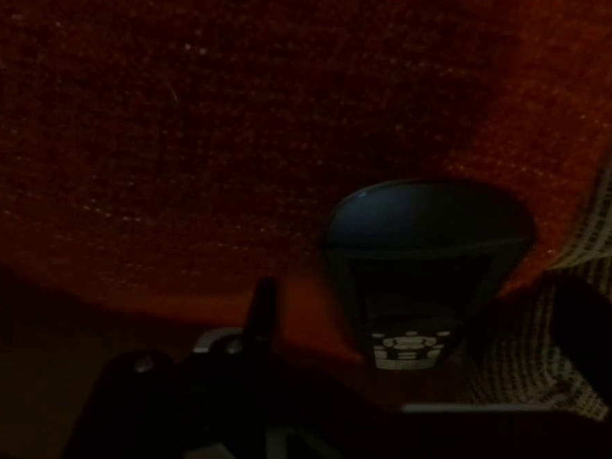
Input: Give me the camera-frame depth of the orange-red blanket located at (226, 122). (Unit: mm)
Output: roughly 160 millimeters
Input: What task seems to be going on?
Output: The gripper seems to be reaching toward a dark handheld device, perhaps to pick it up.
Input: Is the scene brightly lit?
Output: No, it's quite dark.
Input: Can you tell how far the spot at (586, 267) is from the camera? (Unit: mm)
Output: roughly 231 millimeters
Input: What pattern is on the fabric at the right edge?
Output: It has a fine woven or checked pattern of light and dark threads.
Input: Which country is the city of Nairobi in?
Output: Kenya
